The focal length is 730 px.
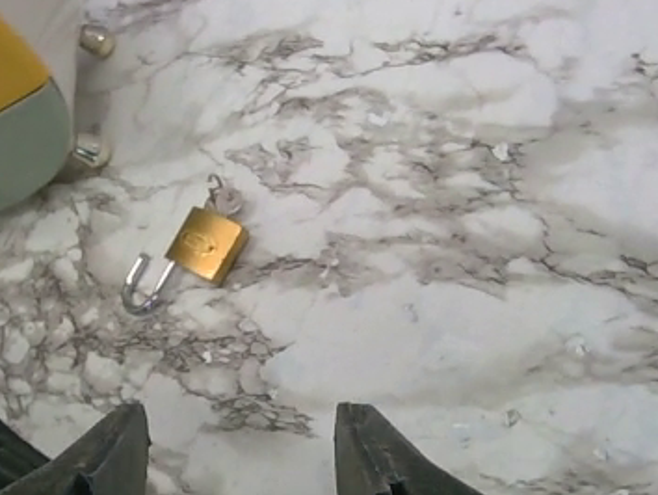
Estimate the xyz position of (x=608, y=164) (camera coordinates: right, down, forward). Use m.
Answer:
(0.141, -0.041, 0.387)

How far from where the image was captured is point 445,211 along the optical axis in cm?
41.5

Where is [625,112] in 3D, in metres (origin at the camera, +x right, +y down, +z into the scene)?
(0.152, -0.068, 0.398)

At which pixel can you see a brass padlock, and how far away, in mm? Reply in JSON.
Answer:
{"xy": [203, 246], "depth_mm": 457}

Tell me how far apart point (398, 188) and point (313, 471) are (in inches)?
6.69

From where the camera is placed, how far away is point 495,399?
35.0cm

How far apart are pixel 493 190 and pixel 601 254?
7.0cm

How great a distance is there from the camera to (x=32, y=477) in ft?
0.314

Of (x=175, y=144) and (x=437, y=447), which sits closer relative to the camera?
(x=437, y=447)

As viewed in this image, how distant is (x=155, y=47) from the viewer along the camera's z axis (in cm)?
61.5

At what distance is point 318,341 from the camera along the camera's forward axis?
40.8cm

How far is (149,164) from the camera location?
1.791 ft

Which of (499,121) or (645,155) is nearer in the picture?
(645,155)

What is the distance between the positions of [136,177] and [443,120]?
23.3cm

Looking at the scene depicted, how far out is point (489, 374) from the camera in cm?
35.8

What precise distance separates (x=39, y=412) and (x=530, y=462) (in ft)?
1.056

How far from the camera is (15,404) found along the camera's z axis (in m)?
0.489

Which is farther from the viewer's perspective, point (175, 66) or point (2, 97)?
point (175, 66)
